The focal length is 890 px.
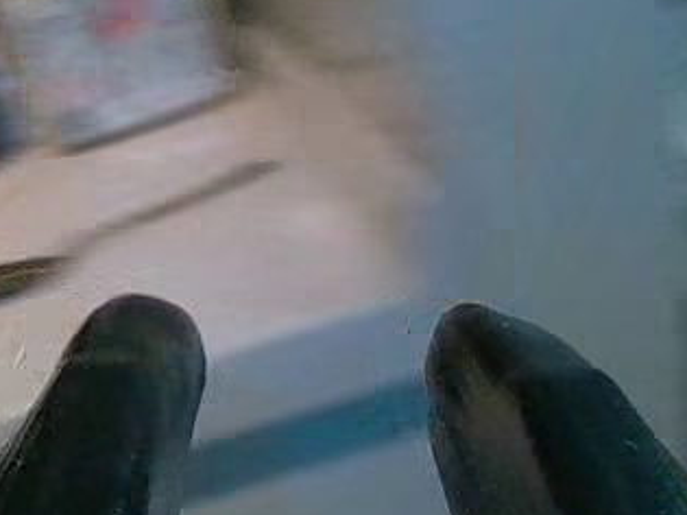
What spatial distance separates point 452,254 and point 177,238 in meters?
0.146

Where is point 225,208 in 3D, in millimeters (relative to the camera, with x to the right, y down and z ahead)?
(-56, -23, 415)

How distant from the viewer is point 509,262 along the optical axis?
0.304 meters

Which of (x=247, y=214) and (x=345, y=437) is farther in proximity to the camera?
(x=247, y=214)

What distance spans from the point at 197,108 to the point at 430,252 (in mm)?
347

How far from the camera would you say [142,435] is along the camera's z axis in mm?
69

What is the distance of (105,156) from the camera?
1.852 ft

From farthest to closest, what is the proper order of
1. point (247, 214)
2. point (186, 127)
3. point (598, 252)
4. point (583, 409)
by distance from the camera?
1. point (186, 127)
2. point (247, 214)
3. point (598, 252)
4. point (583, 409)

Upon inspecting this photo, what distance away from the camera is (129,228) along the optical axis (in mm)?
425

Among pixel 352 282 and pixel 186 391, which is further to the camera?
pixel 352 282

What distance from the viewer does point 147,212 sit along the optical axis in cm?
44.0

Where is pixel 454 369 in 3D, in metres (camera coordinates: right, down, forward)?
(0.011, 0.012, 0.094)

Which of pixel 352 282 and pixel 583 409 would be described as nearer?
pixel 583 409

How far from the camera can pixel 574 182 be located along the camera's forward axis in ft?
0.972

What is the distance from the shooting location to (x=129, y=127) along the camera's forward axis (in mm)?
595

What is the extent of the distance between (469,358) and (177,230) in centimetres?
33.1

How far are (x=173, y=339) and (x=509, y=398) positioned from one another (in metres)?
0.034

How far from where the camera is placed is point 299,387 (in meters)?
0.306

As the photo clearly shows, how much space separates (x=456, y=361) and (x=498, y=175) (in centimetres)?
20.4

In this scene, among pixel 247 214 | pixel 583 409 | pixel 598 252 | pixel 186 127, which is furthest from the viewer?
pixel 186 127

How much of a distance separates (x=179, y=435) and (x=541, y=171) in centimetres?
22.7

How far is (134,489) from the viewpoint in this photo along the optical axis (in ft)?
0.210

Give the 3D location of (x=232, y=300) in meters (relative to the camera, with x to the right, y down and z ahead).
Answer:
(-0.041, 0.016, 0.327)
